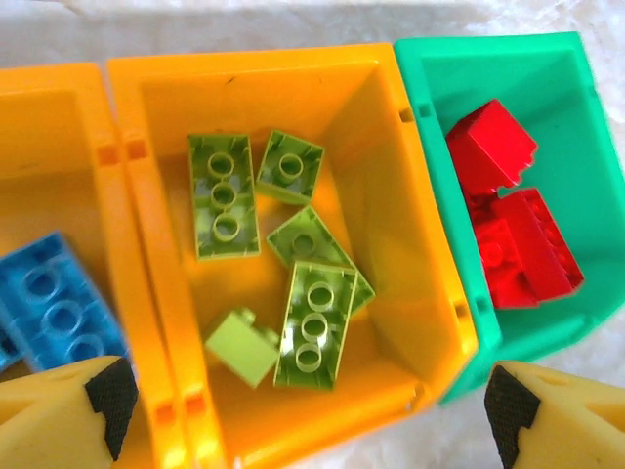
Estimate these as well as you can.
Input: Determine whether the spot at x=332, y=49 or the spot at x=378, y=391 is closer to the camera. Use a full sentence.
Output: Between the spot at x=332, y=49 and the spot at x=378, y=391, the lens is nearest to the spot at x=332, y=49.
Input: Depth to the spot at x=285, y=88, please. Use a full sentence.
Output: The distance from the camera to the spot at x=285, y=88 comes out to 0.168 m.
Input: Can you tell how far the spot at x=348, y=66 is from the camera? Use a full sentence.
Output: The distance from the camera to the spot at x=348, y=66 comes out to 0.166 m.
